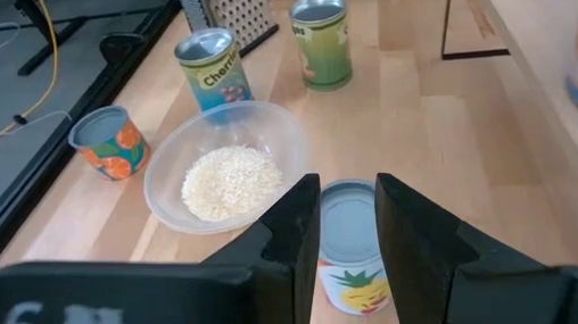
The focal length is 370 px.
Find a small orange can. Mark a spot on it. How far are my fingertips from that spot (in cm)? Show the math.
Where the fingertips would meet: pixel (345, 187), depth: about 11.0 cm
Small orange can: pixel (109, 140), depth: about 38.8 cm
Forward = object depth - fingertip depth = 38.8 - 11.0 = 27.8 cm
Right of the fingertips: about -22.4 cm
Down from the fingertips: about -0.1 cm
Distance = sqrt(forward^2 + right^2 + down^2) = sqrt(27.8^2 + (-22.4)^2 + (-0.1)^2) = 35.7 cm
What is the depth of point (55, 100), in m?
2.281
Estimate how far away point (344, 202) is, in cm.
25.6
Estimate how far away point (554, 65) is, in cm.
22.1
